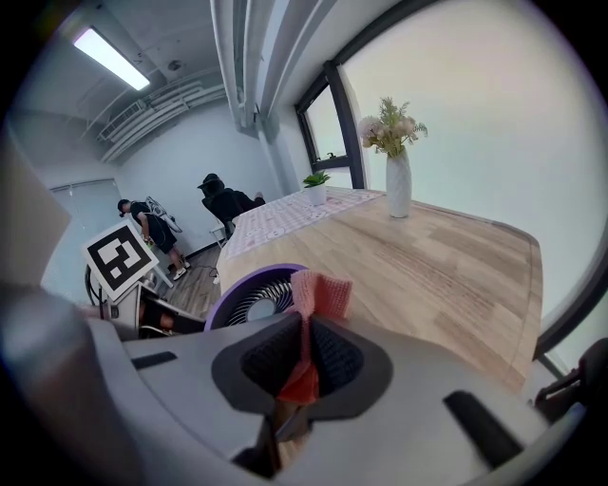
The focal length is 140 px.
estimated 3D distance, the pink cloth @ column 313, row 305 to point column 323, row 305: 1.1 centimetres.
which nearer point column 323, row 135 or point column 303, row 150: Point column 323, row 135.
